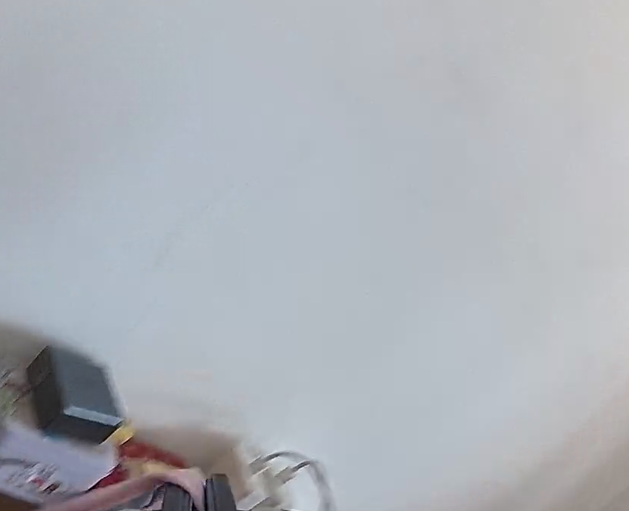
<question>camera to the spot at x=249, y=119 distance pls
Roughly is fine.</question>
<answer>Roughly 36 centimeters from the viewpoint.</answer>
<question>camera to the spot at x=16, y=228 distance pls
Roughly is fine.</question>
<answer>Roughly 33 centimeters from the viewpoint.</answer>
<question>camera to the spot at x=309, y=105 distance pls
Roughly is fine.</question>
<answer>Roughly 37 centimeters from the viewpoint.</answer>
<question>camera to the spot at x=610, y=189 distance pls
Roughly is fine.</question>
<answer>Roughly 51 centimeters from the viewpoint.</answer>
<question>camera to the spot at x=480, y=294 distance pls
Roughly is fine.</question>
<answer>Roughly 52 centimeters from the viewpoint.</answer>
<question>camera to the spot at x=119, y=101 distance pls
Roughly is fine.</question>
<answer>Roughly 32 centimeters from the viewpoint.</answer>
